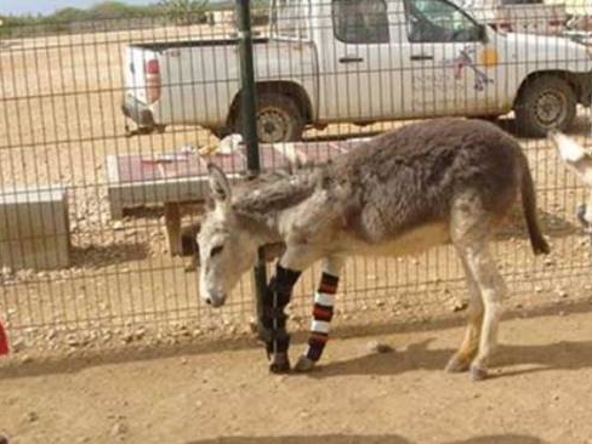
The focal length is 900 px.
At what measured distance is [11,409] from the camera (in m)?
4.97

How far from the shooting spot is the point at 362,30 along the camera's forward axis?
37.2ft

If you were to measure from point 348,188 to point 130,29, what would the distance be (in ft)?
5.90

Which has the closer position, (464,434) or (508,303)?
(464,434)

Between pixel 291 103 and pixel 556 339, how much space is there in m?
6.27

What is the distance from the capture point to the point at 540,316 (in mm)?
6059

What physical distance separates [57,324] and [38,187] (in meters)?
2.07

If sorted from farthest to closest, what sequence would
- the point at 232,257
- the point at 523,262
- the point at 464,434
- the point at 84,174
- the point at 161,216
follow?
the point at 84,174, the point at 161,216, the point at 523,262, the point at 232,257, the point at 464,434

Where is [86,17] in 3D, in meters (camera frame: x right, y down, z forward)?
(-1.33, -1.30, 5.72)

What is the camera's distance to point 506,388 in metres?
5.02

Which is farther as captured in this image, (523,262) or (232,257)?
(523,262)

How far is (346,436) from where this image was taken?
180 inches

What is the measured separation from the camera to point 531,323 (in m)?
5.96

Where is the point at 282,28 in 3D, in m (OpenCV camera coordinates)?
(-0.17, -2.41, 11.24)

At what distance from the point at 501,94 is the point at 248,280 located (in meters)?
6.27

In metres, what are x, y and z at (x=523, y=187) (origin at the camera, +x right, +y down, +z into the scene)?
(1.35, -0.20, 5.40)

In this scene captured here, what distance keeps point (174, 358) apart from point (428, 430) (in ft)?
5.84

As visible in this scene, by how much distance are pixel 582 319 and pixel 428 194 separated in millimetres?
1613

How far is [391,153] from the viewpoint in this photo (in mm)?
5247

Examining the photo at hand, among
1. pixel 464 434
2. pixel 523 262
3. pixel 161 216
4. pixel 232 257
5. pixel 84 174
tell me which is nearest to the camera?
pixel 464 434

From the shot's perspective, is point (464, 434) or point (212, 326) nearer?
point (464, 434)

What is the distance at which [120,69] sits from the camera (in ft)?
33.3

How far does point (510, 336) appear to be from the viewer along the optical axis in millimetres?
5758
